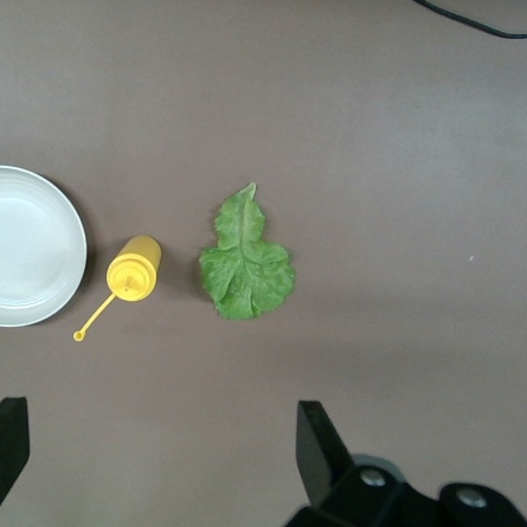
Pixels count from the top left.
Sliding the leaf at column 248, row 271 straight sideways in the image until it meets the yellow squeeze bottle at column 132, row 271, which direction would it travel: left or right? left
After rotating the image 360 degrees, does the leaf at column 248, row 271 appear to the left of the yellow squeeze bottle at column 132, row 271? no
